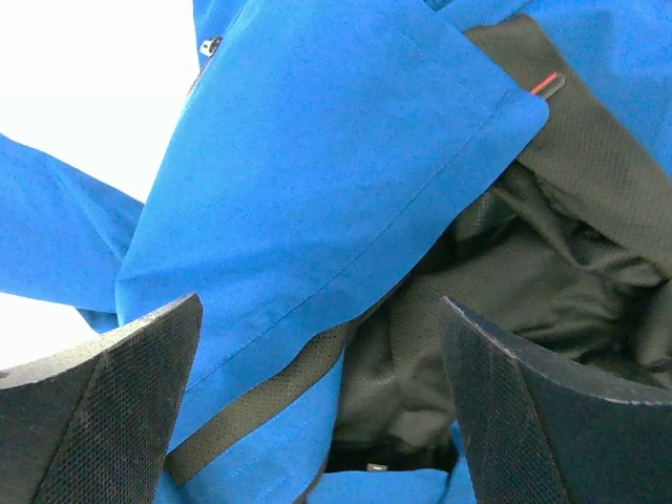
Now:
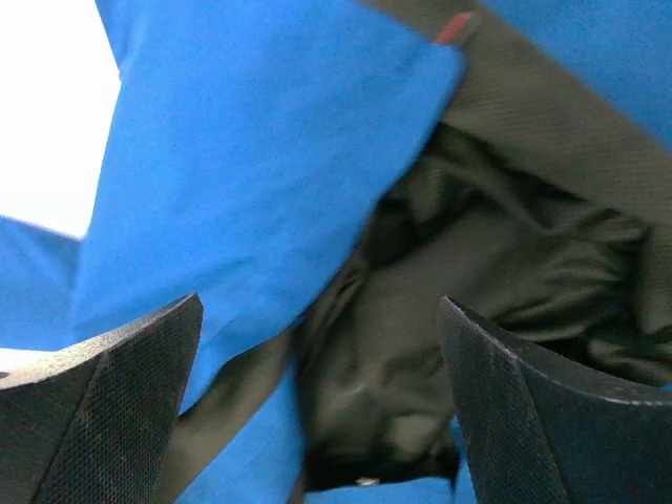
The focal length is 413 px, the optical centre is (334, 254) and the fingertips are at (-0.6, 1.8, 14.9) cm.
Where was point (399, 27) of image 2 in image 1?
[499, 70]
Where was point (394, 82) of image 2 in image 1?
[486, 116]
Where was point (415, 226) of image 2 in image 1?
[457, 242]
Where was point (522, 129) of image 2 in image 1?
[585, 180]
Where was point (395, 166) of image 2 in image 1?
[473, 191]
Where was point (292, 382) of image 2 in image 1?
[341, 365]
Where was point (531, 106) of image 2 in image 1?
[598, 162]
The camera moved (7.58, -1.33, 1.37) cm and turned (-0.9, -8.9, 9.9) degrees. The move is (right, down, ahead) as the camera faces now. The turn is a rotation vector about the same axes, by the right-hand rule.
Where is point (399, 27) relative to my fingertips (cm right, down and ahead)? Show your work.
Same point in image 1: (499, 70)
Lens distortion: small
Corrected for the turn = (499, 70) rotated by (0.9, 8.9, -9.9) degrees = (541, 15)
Parallax in x = 541 - 399 = 142 px
Pixels from centre = 541 - 334 = 207 px
Depth = (focal length * move right - pixels from centre * move ahead) / parallax = (413 * 7.58 - 207 * 1.37) / 142 = (3130.54 - 283.59) / 142 = 2846.95 / 142 = 20.0 cm
Right of the camera ~ 3.2 cm
Down from the camera ~ -11.1 cm
Offset = (right, down, depth) - fingertips = (3.2, -11.1, 20.0) - (-0.6, 1.8, 14.9) = (3.8, -12.9, 5.1) cm
If I closed now, would that point be between the fingertips? no
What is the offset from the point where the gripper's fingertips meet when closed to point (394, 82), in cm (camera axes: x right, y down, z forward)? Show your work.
Same point in image 1: (486, 116)
Lens distortion: small
Corrected for the turn = (486, 116) rotated by (0.9, 8.9, -9.9) degrees = (535, 67)
Parallax in x = 535 - 394 = 141 px
Pixels from centre = 535 - 334 = 201 px
Depth = (focal length * move right - pixels from centre * move ahead) / parallax = (413 * 7.58 - 201 * 1.37) / 141 = (3130.54 - 275.37) / 141 = 2855.17 / 141 = 20.2 cm
Right of the camera = (x - centre x) * depth / focal length = (394 - 334) * 20.2 / 413 = 2.9 cm
Down from the camera = (y - centre y) * depth / focal length = (82 - 254) * 20.2 / 413 = -8.4 cm
Offset = (right, down, depth) - fingertips = (2.9, -8.4, 20.2) - (-0.6, 1.8, 14.9) = (3.5, -10.2, 5.3) cm
If I closed now, would that point be between the fingertips? no
